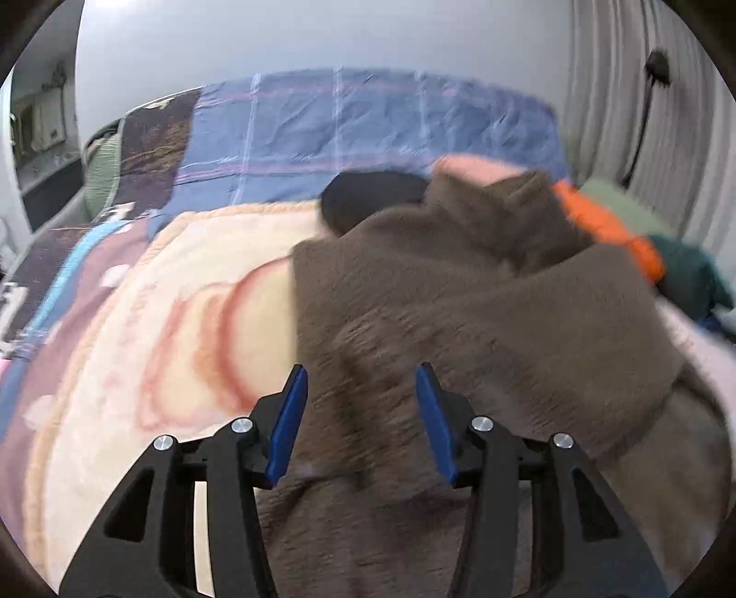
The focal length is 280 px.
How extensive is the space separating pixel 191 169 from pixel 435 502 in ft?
3.434

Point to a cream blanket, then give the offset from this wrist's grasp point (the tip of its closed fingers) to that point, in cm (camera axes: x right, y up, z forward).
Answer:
[139,323], offset (-29.5, 0.6, 15.8)

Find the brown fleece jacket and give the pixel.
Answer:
(460, 312)

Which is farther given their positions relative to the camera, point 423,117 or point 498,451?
point 423,117

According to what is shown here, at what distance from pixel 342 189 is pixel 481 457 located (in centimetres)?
51.4

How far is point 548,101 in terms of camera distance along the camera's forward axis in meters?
0.962

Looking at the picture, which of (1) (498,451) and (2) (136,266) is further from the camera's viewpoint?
(2) (136,266)

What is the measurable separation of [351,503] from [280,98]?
1102mm

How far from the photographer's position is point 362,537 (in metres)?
0.119

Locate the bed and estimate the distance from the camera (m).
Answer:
(322,118), 0.826 m

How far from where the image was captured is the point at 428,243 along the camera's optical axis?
12.32 inches

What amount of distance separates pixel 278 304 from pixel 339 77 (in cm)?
96.0

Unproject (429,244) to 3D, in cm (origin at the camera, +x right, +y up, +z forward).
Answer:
(7.4, 6.4, 31.3)

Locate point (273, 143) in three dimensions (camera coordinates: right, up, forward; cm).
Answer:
(-30.5, 52.5, 81.5)

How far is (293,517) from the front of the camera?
4.72 inches

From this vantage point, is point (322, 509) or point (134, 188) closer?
point (322, 509)

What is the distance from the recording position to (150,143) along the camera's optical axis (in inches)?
29.78

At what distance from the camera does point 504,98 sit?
86.1 centimetres

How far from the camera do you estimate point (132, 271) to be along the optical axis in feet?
1.342

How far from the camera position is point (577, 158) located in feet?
3.429
